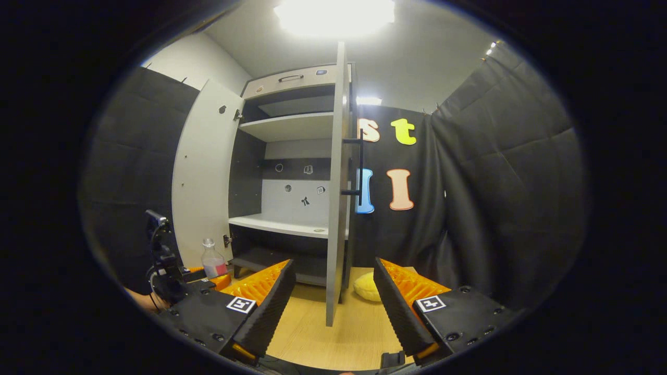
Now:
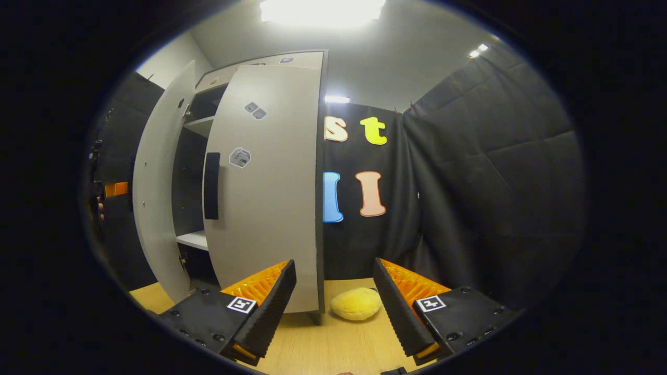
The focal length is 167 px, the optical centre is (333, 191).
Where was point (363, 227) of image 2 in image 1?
[392, 219]
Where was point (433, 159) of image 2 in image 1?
[457, 158]
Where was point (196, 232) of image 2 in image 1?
[248, 216]
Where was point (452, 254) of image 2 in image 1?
[471, 249]
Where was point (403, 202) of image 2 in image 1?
[430, 198]
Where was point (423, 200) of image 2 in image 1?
[449, 196]
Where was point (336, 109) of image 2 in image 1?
[369, 112]
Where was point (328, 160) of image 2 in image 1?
[362, 158]
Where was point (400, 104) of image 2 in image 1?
[428, 106]
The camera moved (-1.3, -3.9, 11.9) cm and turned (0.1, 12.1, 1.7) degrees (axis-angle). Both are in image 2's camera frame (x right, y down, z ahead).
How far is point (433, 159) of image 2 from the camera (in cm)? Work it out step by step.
In image 1: (457, 158)
Lens distortion: too large to triangulate
Estimated depth ≈ 88.0 cm
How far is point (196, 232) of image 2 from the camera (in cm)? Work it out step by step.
In image 1: (248, 216)
Lens distortion: too large to triangulate
Estimated depth ≈ 49.2 cm
